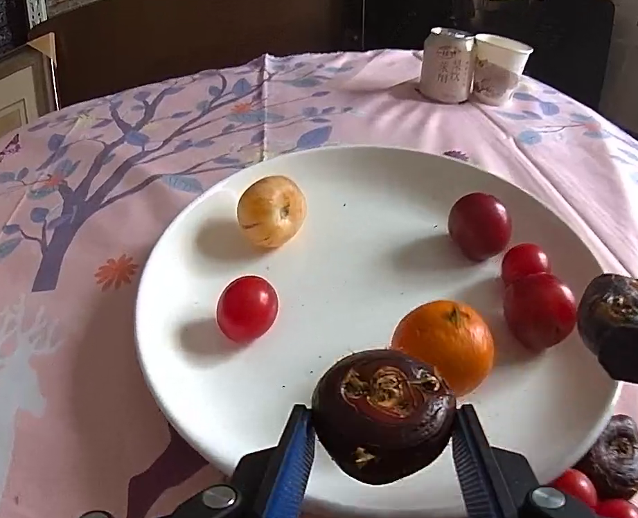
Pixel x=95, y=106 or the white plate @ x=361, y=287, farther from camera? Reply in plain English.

I'd go with pixel x=95, y=106.

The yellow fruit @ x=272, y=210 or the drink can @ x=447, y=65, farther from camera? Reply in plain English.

I'd go with the drink can.

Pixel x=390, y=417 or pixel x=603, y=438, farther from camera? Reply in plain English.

I'd go with pixel x=603, y=438.

